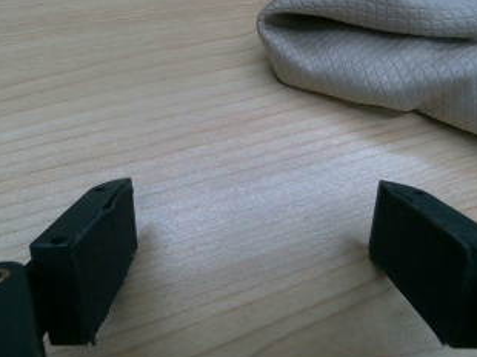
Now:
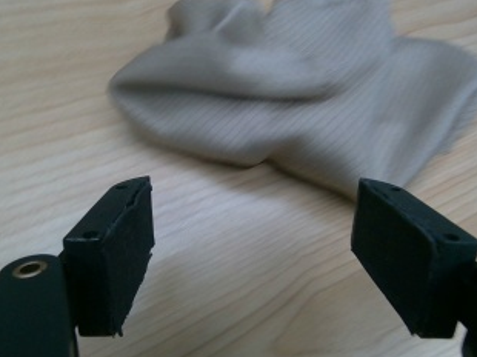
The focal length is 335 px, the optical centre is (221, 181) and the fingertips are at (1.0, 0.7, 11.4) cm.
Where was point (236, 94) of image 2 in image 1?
[395, 31]
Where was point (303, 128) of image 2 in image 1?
[473, 70]
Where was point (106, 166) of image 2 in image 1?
[241, 104]
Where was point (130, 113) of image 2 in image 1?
[275, 48]
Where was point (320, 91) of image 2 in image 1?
out of view
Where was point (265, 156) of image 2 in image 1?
[418, 102]
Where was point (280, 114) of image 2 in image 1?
[445, 55]
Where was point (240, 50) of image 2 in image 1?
out of view
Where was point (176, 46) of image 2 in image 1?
out of view
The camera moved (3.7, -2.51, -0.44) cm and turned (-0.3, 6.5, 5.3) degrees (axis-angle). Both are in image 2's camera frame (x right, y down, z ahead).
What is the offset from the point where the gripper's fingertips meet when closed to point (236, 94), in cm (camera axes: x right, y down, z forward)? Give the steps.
Match in image 1: (395, 31)
Lens distortion: small
Without the rotation = (395, 31) rotated by (0.3, -6.5, -5.3) degrees = (336, 23)
Parallax in x = 336 - 236 = 100 px
Pixels from centre = 336 - 221 = 115 px
Depth = (focal length × move right - pixels from centre × move ahead) / parallax = (335 × 3.7 - 115 × (-0.44)) / 100 = (1239.5 - (-50.6)) / 100 = 1290.1 / 100 = 12.9 cm
Right of the camera = (x - centre x) × depth / focal length = (236 - 221) × 12.9 / 335 = 0.6 cm
Down from the camera = (y - centre y) × depth / focal length = (94 - 181) × 12.9 / 335 = -3.4 cm
From the fingertips = (right, down, depth) - fingertips = (0.6, -3.4, 12.9) - (1.0, 0.7, 11.4) = (-0.4, -4.1, 1.5) cm
Between the fingers? no
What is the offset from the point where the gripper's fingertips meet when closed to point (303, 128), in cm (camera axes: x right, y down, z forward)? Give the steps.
Match in image 1: (473, 70)
Lens distortion: small
Without the rotation = (473, 70) rotated by (0.3, -6.5, -5.3) degrees = (408, 57)
Parallax in x = 408 - 303 = 105 px
Pixels from centre = 408 - 221 = 187 px
Depth = (focal length × move right - pixels from centre × move ahead) / parallax = (335 × 3.7 - 187 × (-0.44)) / 105 = (1239.5 - (-82.28)) / 105 = 1321.78 / 105 = 12.6 cm
Right of the camera = (x - centre x) × depth / focal length = (303 - 221) × 12.6 / 335 = 3.1 cm
Down from the camera = (y - centre y) × depth / focal length = (128 - 181) × 12.6 / 335 = -2.0 cm
From the fingertips = (right, down, depth) - fingertips = (3.1, -2.0, 12.6) - (1.0, 0.7, 11.4) = (2.1, -2.7, 1.2) cm
Between the fingers? no
